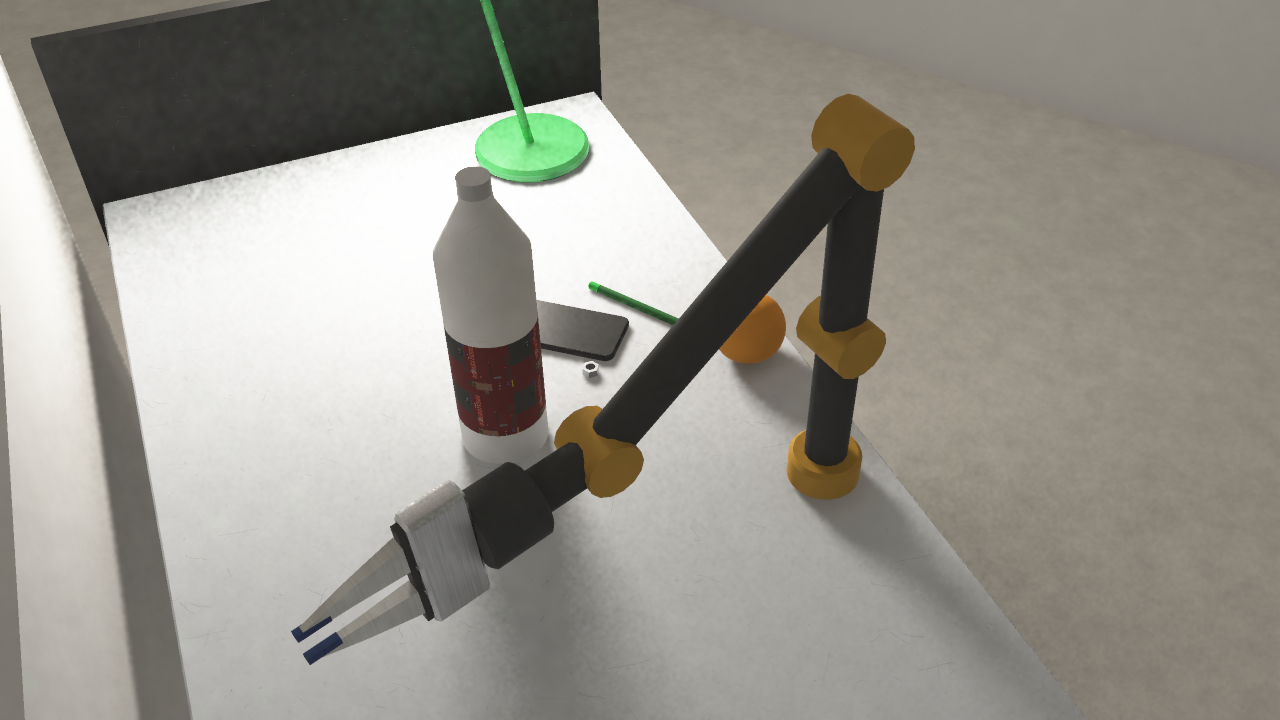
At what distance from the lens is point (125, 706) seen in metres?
1.01

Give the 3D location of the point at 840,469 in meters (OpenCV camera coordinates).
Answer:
(0.189, 0.103, 1.149)

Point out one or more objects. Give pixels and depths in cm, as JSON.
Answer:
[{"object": "bottle", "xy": [491, 324], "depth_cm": 108.4}, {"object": "pen", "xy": [632, 303], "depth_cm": 137.5}]

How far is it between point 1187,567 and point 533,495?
68.46 inches

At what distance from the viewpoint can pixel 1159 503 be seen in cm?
239.0

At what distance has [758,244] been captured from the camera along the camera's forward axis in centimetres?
94.6

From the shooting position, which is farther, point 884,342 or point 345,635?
point 884,342

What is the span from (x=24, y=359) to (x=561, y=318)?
1.795 ft

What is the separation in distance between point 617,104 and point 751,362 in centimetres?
236.7

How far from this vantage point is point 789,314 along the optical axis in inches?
111.26

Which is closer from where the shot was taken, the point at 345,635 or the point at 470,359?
the point at 345,635

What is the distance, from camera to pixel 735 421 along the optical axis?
4.088 ft

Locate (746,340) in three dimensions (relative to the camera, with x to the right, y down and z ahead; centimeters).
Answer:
(11.0, -2.0, 126.2)

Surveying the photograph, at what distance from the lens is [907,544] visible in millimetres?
1126

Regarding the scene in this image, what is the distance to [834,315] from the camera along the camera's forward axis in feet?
3.37

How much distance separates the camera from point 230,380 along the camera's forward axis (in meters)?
1.30

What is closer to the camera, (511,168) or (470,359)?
(470,359)

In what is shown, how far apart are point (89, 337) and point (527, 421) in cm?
61.1
